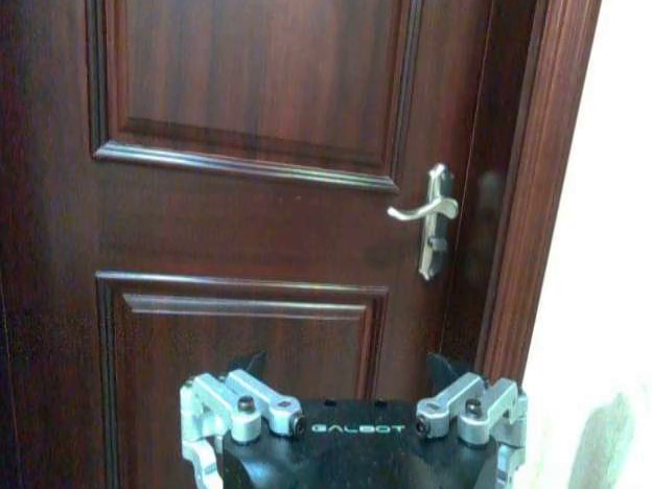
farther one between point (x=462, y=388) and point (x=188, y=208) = point (x=188, y=208)
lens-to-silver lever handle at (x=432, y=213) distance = 56.6 centimetres
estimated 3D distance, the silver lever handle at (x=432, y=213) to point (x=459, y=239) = 6.6 centimetres
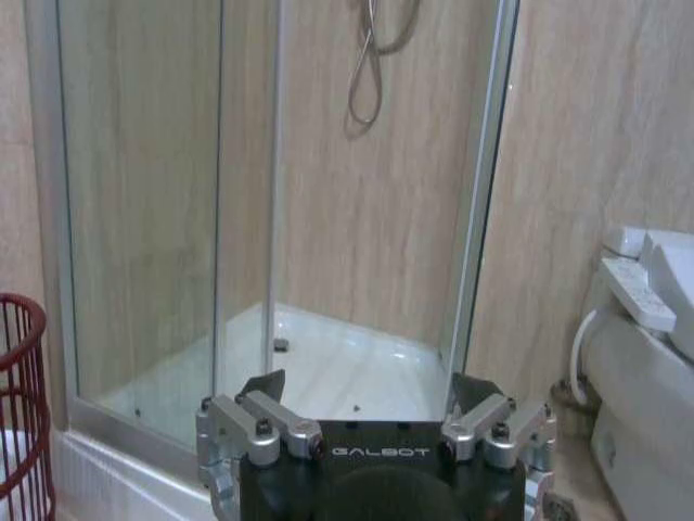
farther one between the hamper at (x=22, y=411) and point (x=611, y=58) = point (x=611, y=58)
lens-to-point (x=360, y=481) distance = 11.3 centimetres
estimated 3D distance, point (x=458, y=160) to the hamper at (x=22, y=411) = 124.1 centimetres
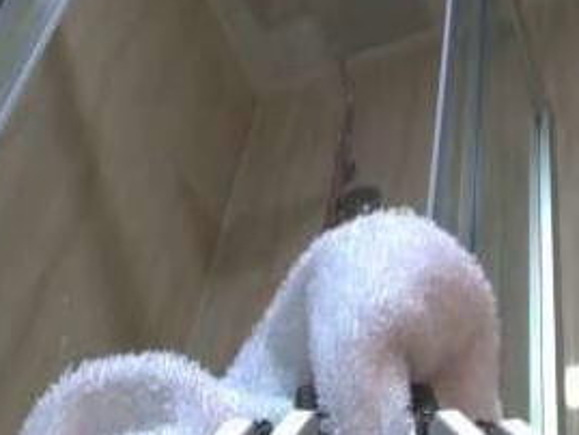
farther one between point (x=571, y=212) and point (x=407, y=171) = point (x=407, y=171)
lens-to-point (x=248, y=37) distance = 207.2 centimetres
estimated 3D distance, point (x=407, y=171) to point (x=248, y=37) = 63.8 centimetres
